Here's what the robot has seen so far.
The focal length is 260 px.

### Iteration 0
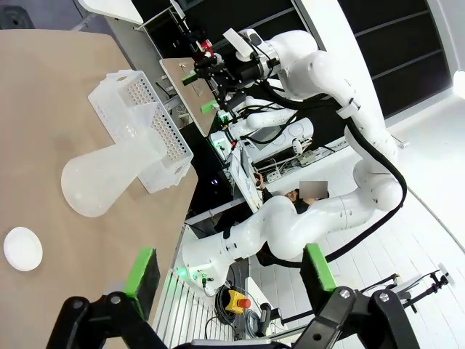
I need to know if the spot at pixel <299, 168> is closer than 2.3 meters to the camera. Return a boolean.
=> False
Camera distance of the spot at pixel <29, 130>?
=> It's 0.32 meters away.
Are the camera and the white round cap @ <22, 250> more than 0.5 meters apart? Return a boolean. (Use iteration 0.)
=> False
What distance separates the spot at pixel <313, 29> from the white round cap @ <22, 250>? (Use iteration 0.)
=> I get 4.41 meters.

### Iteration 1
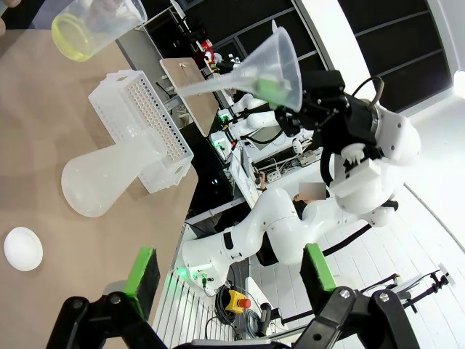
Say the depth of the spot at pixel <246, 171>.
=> Its depth is about 2.19 meters.

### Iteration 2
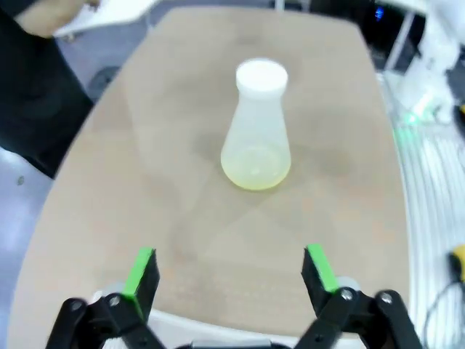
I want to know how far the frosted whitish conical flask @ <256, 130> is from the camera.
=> 0.29 meters from the camera.
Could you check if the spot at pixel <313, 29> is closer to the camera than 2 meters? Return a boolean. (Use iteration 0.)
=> False

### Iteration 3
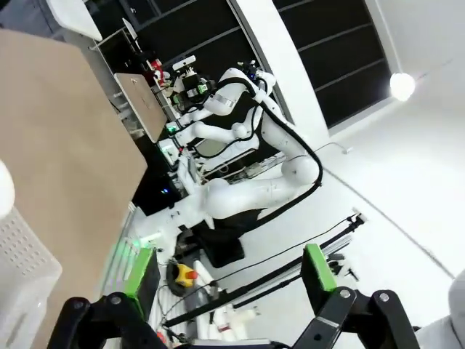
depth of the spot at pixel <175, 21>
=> It's 3.93 meters away.
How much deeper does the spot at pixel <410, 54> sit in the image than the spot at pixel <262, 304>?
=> 1.31 meters, approximately.
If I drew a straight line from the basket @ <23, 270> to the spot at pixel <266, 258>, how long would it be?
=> 2.84 meters or so.
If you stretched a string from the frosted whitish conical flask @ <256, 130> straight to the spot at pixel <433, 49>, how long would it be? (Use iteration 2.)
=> Somewhere around 0.59 meters.
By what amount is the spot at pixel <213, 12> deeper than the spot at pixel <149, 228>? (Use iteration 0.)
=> Roughly 3.15 meters farther from the camera.
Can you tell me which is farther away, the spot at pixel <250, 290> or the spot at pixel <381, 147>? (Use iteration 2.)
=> Probably the spot at pixel <381, 147>.
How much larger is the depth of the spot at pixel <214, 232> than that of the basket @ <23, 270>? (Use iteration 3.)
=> Approximately 2.30 meters.
